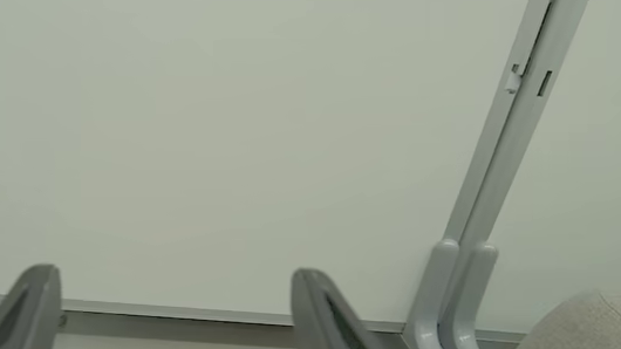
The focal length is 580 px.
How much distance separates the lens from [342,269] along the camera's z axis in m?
0.917

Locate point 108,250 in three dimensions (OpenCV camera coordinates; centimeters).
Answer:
(-29.0, 10.7, 79.9)

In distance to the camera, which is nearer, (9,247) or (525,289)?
(9,247)

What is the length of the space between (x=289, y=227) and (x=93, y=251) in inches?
11.56

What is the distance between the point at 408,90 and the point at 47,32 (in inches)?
18.78

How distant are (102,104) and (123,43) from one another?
0.267 ft

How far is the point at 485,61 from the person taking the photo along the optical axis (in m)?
0.861

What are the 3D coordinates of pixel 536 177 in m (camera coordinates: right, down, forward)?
(0.319, 0.009, 0.948)

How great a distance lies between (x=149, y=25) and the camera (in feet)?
2.330

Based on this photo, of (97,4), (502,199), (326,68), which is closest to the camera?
(97,4)

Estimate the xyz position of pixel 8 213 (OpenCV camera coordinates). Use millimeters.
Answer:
(-417, 48, 735)

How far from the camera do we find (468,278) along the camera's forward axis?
3.163 feet

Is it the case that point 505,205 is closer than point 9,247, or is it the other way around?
point 9,247

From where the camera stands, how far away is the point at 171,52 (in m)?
0.730

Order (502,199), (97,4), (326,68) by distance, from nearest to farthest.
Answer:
1. (97,4)
2. (326,68)
3. (502,199)

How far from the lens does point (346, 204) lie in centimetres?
88.1

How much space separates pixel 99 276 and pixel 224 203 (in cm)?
22.0

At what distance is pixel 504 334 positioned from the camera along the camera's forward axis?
105.1cm

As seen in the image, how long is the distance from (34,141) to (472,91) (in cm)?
59.4

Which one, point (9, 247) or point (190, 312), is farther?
point (190, 312)

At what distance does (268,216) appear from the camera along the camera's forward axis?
2.797 feet

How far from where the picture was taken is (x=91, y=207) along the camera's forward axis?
76.8 cm

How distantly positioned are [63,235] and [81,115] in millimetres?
181
